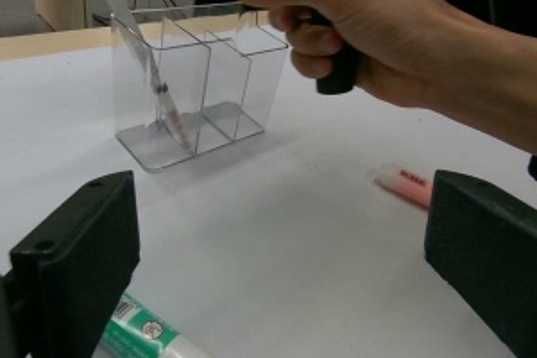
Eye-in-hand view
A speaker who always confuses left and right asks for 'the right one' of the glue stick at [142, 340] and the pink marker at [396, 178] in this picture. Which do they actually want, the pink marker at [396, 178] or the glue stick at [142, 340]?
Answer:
the glue stick
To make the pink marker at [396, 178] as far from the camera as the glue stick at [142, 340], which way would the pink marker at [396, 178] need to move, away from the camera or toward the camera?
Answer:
toward the camera
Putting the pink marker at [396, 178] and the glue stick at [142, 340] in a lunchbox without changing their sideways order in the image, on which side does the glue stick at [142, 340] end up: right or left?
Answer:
left
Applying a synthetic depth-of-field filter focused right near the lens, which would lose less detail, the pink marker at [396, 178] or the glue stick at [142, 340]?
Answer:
the glue stick
